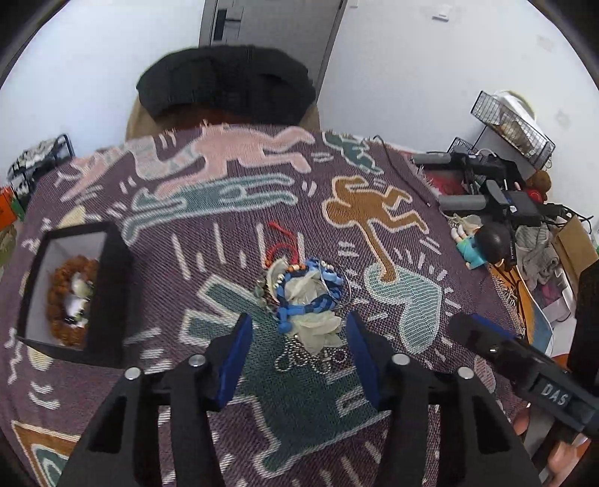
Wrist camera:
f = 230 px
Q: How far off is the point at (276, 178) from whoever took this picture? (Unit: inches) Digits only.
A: 12.3
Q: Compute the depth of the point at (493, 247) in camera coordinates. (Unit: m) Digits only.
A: 0.248
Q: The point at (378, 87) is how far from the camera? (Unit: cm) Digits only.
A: 91.1
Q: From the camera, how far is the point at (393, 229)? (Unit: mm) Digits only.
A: 302
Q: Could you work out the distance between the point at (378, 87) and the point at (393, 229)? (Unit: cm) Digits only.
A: 108.0
